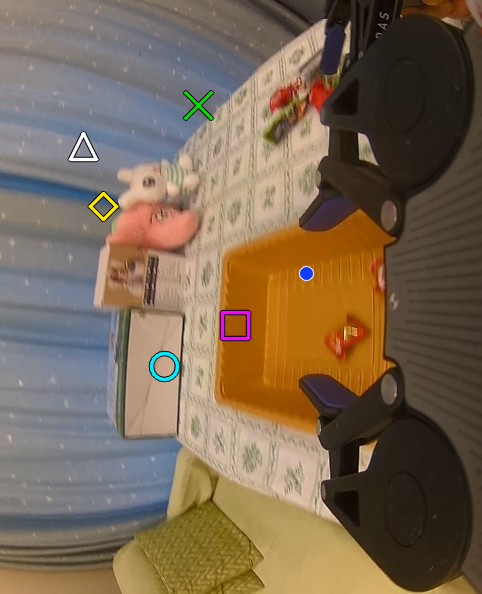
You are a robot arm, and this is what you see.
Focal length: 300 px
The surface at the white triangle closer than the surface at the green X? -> yes
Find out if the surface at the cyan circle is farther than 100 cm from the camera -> no
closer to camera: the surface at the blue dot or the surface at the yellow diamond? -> the surface at the blue dot
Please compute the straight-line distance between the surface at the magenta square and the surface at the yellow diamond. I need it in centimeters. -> 59.7 cm
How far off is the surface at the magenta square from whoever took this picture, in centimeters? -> 40.3 cm
